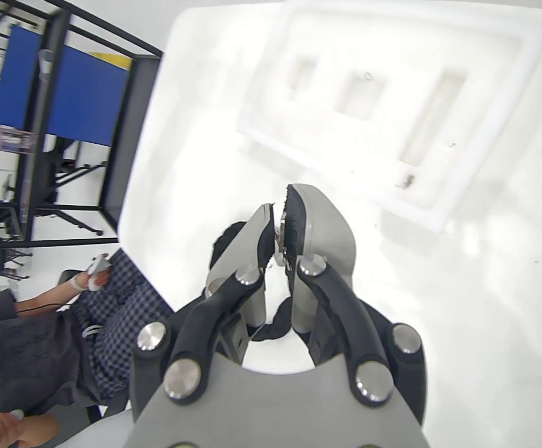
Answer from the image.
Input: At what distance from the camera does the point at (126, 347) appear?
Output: Approx. 779 millimeters.
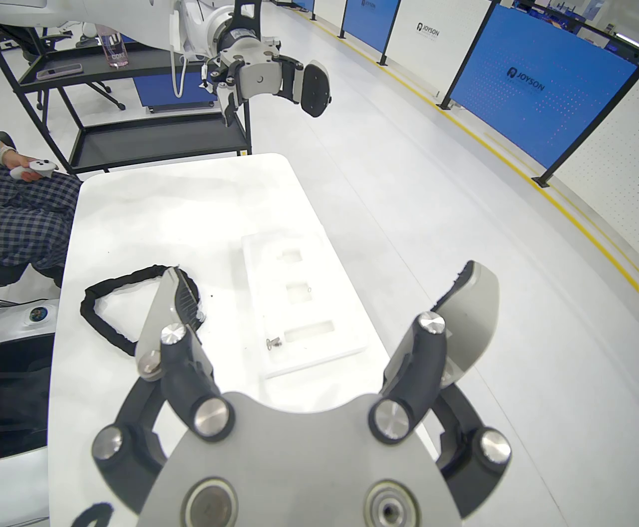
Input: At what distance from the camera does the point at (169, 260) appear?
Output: Approx. 534 millimeters.
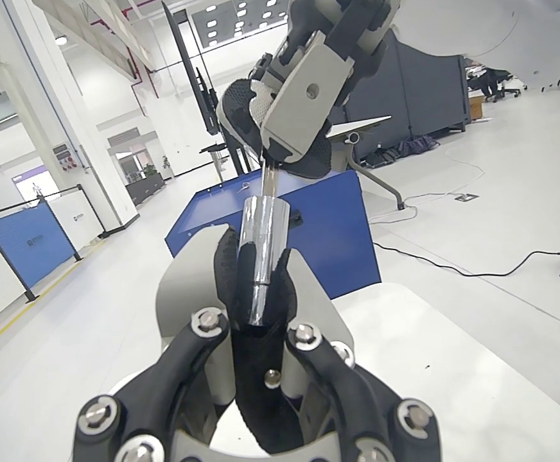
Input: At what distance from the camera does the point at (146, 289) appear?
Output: Approx. 2646 millimeters.
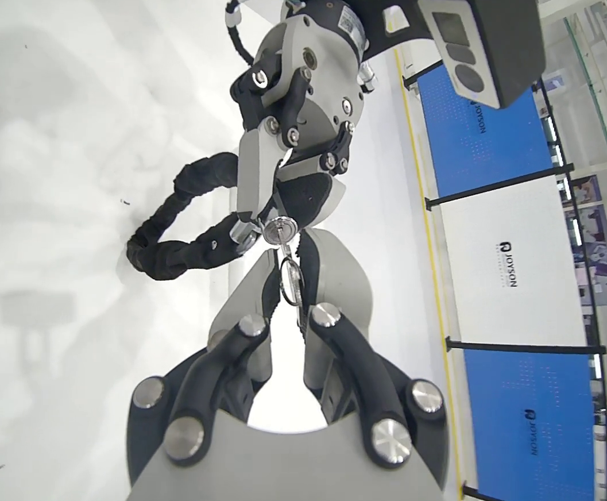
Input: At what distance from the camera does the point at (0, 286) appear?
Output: Approx. 263 millimeters.
